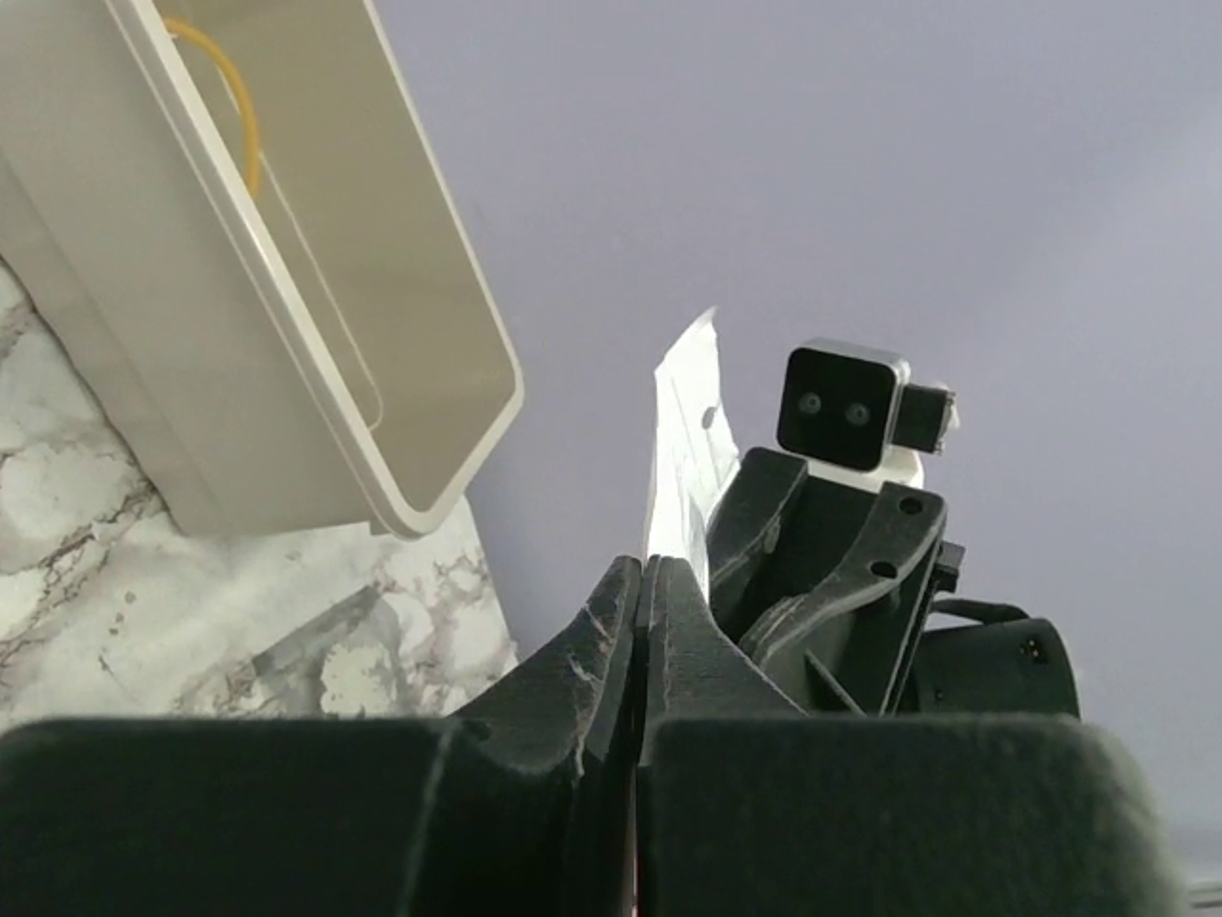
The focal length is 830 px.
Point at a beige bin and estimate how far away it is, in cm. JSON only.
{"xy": [275, 323], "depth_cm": 35.5}
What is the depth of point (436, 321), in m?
0.563
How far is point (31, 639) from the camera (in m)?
0.358
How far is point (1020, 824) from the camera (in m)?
0.032
